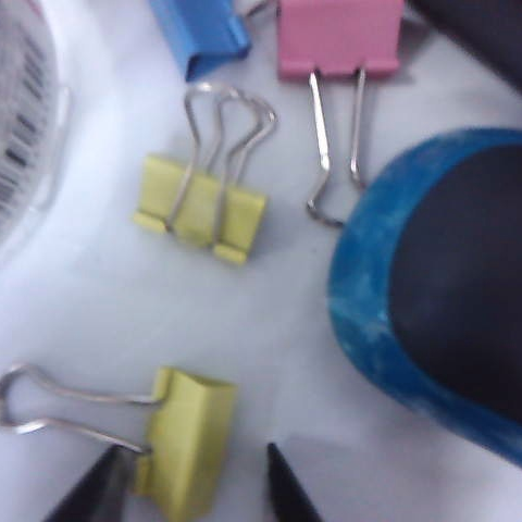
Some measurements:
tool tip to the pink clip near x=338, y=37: 0.089 m
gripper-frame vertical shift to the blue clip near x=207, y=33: up: 0.068 m
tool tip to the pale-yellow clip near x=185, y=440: 0.003 m
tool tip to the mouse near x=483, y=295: 0.059 m
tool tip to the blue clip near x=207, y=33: 0.084 m
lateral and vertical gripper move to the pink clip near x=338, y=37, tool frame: right: 0.028 m, up: 0.067 m
